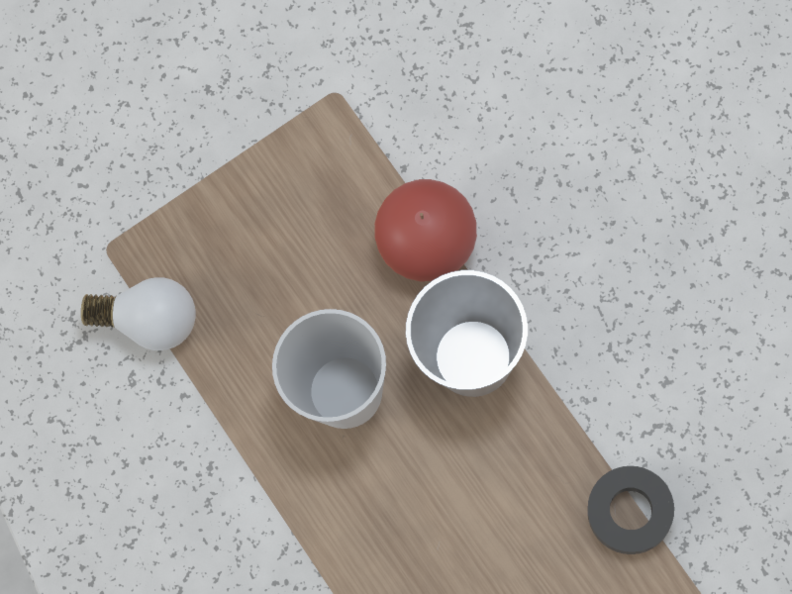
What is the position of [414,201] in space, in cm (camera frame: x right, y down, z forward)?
(1.4, -7.3, 150.7)

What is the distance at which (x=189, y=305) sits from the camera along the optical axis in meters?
1.538

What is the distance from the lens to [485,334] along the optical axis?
1548 mm

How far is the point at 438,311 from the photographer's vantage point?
1.504m

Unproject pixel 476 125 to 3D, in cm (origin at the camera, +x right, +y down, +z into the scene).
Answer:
(6.5, -13.8, 159.5)

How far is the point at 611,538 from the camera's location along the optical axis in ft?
4.885

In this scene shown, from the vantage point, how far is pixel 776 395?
60.01 inches

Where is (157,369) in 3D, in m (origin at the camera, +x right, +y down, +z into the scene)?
(-0.189, 0.058, 1.571)

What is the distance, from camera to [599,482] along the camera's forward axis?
1.499m

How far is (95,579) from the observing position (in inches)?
60.50

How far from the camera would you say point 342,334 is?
1.499 m

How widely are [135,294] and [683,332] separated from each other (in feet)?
1.399

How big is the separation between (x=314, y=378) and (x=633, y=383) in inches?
9.77

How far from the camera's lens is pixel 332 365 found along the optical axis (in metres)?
1.553

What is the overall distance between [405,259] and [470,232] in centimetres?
5.5

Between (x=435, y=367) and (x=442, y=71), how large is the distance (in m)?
0.252

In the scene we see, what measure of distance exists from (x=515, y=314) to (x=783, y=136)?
0.279 meters

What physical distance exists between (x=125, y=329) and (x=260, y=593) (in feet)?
0.753
